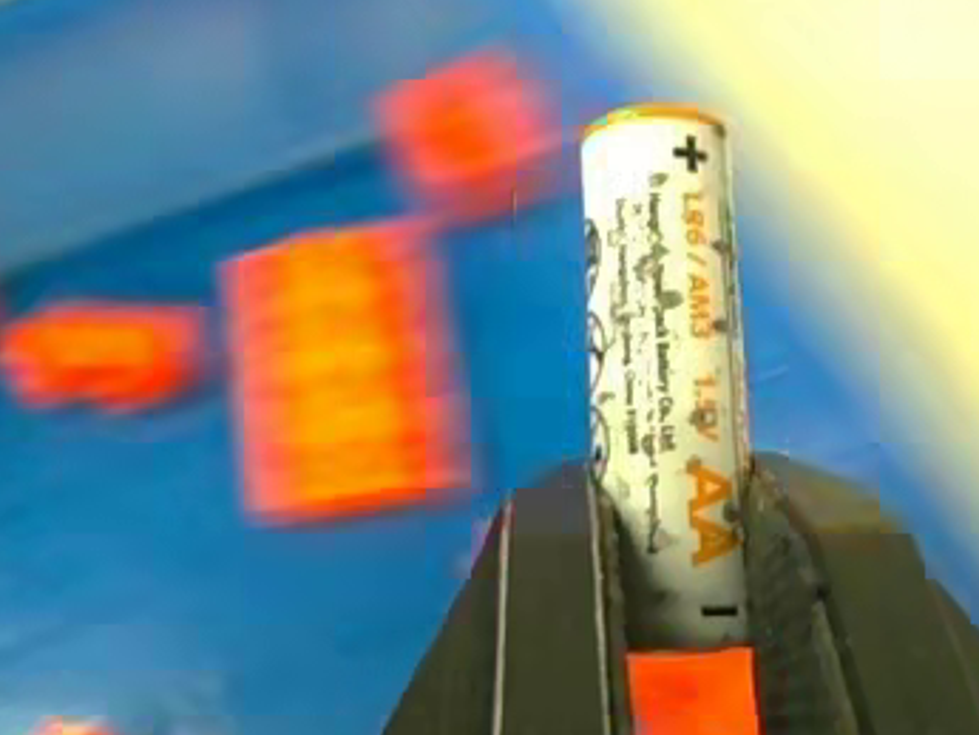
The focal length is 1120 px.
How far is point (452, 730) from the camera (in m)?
0.065
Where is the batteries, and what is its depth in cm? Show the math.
Location: (659, 356)
Edge pixels: (657, 106), (677, 642)
Span in pixels = √((677 − 657)² + (642 − 106)²) = 536 px
True span ≈ 4.6 cm
Depth = focal length × true span ÷ span in pixels = 1120 × 4.6 ÷ 536 = 9.6 cm
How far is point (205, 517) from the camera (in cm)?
21.2
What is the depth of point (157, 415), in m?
0.224
